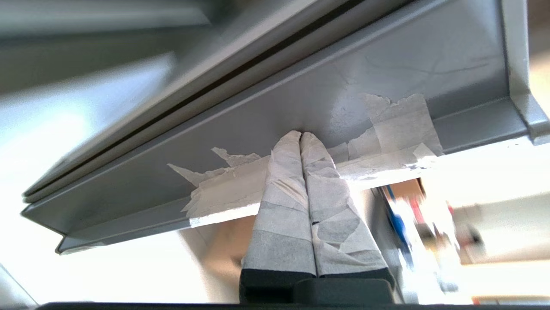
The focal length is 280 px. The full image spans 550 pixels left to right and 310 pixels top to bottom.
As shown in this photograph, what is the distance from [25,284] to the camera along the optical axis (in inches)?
33.05

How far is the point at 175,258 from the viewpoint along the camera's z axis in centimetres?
124.1

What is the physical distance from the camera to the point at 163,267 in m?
1.183

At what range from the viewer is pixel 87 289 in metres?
0.948

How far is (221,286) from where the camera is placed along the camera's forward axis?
1.371m

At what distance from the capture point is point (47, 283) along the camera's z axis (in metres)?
0.876

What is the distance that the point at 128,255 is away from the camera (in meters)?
1.090

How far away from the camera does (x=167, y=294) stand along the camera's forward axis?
3.808 ft

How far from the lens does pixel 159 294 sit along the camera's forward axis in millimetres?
1133
